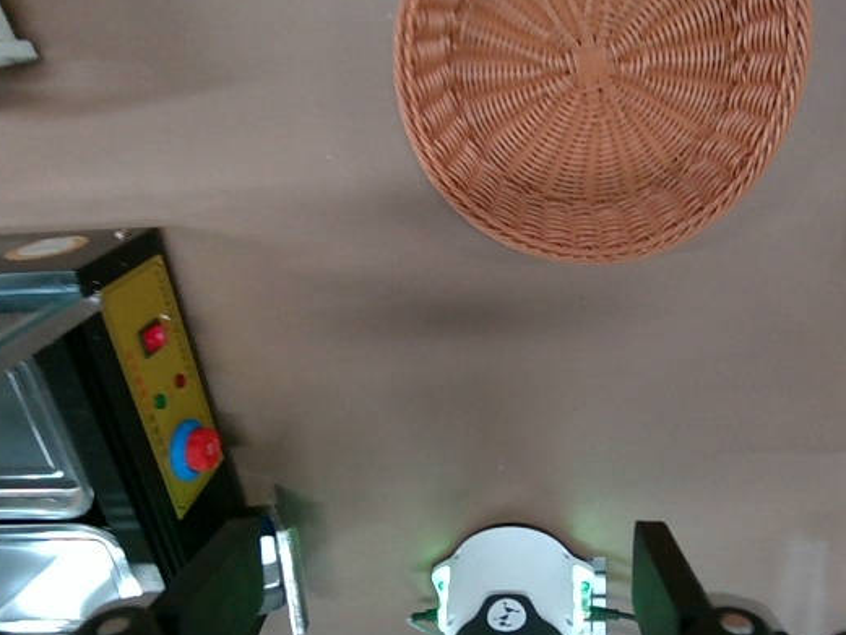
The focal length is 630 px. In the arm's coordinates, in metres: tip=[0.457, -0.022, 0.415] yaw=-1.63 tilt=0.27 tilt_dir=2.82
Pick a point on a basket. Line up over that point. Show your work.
Basket: at (603, 85)
Spot straight below the gripper: (515, 194)
Error right in the image ~ 0.068 m
Error up in the image ~ 0.084 m
Image right, in the arm's axes = (cos(yaw), sin(yaw)) = (cos(-1.63), sin(-1.63)) = (-0.059, -0.998)
Image up, in the arm's axes = (-sin(yaw), cos(yaw)) = (0.998, -0.059)
Move = error right * image right + error up * image up = 0.068 * (-0.059, -0.998) + 0.084 * (0.998, -0.059) = (0.080, -0.073) m
Target = tip + move = (0.457, -0.022) + (0.080, -0.073) = (0.537, -0.095) m
Length of the move = sqrt(0.080**2 + (-0.073)**2) = 0.108 m
Lined up to begin with (within 0.02 m)? 0.108 >= 0.02, so no
